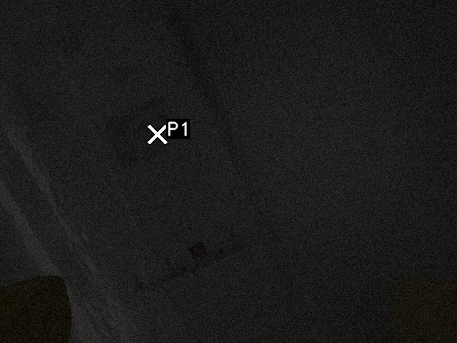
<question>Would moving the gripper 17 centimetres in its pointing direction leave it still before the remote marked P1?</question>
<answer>No</answer>
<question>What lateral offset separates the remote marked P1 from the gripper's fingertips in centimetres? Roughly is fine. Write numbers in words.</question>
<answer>Left three centimetres</answer>
